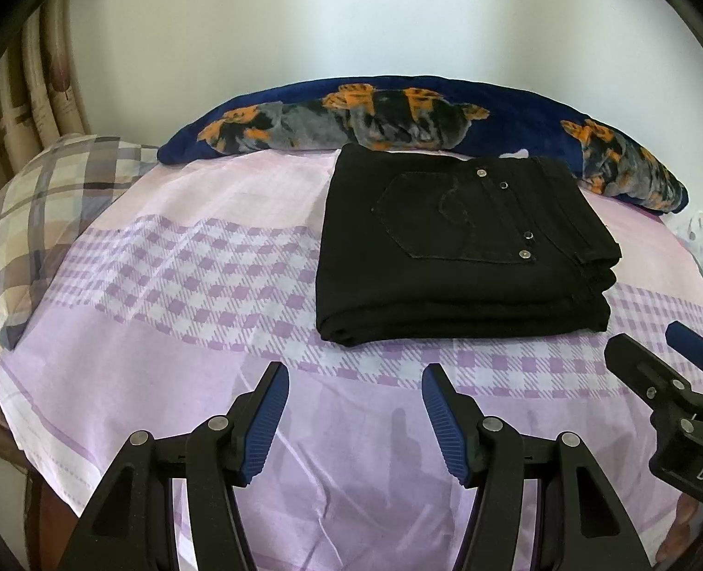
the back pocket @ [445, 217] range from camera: 9 inches
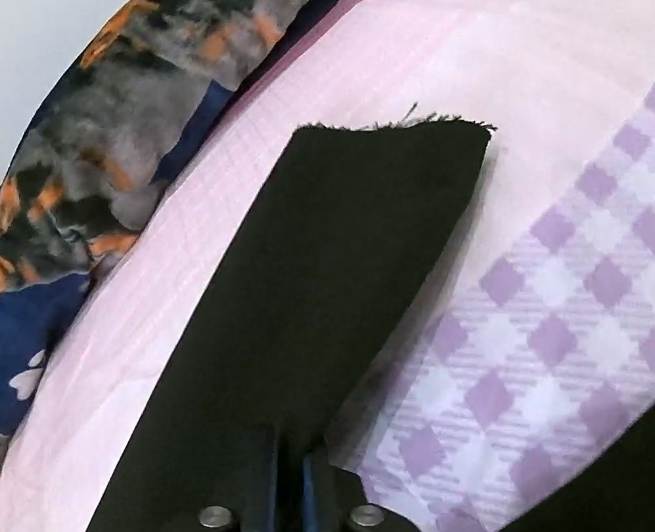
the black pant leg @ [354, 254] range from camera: 6 inches
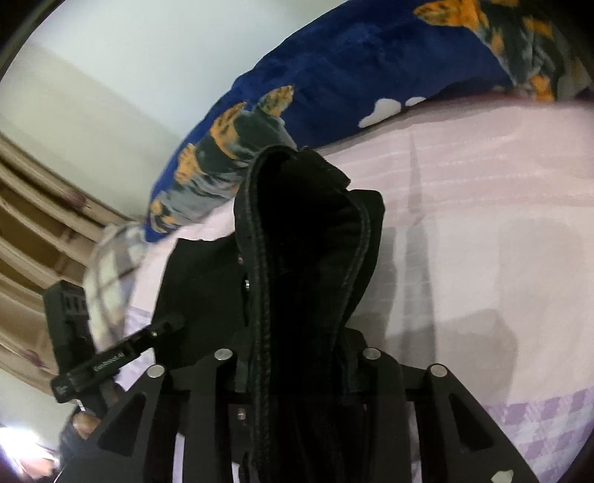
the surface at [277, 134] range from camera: 8 inches
